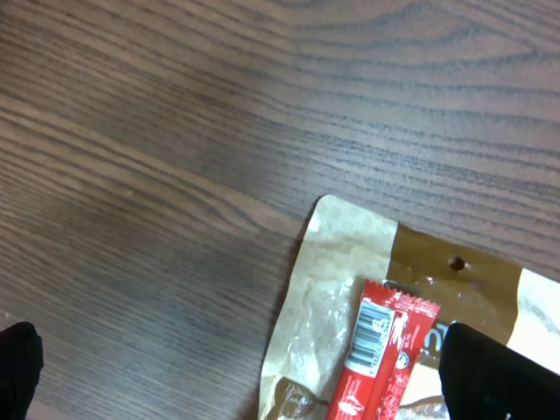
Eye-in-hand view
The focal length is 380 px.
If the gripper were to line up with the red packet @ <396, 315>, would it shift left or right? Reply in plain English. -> Looks like right.
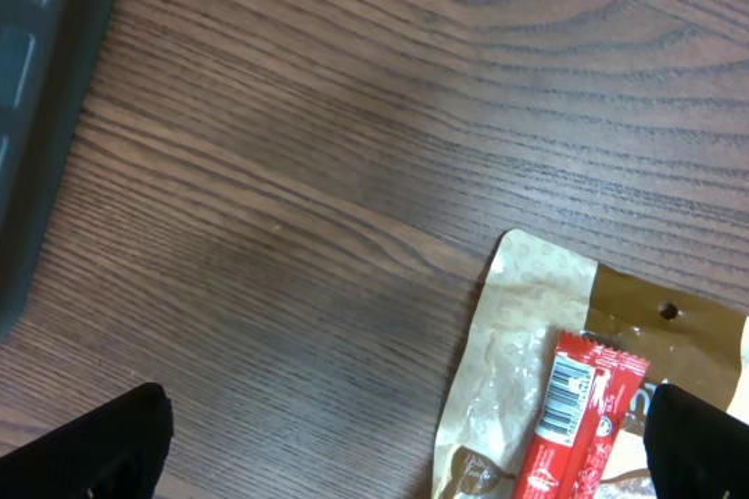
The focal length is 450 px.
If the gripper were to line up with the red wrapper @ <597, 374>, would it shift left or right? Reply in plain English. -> Looks like right.
